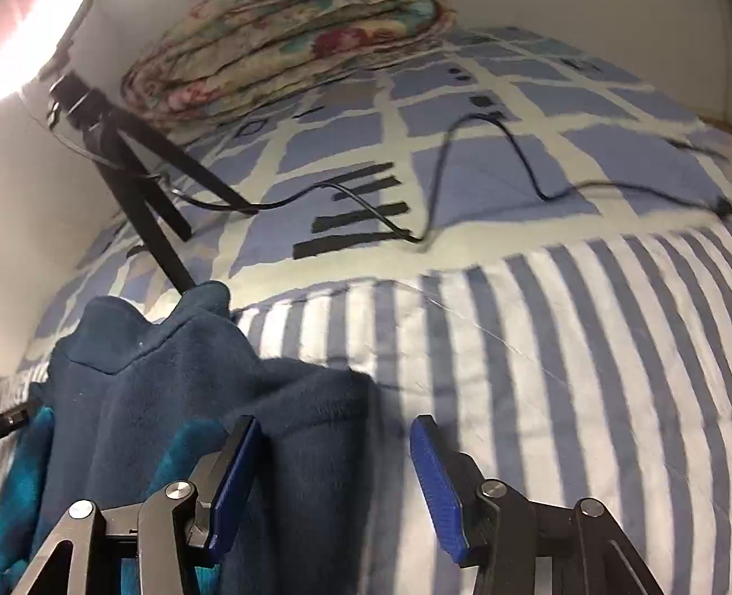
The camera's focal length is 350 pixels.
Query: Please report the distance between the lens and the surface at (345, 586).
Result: roughly 8.6 cm
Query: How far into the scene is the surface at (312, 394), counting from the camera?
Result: roughly 11.9 cm
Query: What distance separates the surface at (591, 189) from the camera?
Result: roughly 19.3 cm
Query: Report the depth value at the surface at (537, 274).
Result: roughly 14.3 cm
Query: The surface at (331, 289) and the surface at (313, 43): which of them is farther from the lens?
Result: the surface at (313, 43)
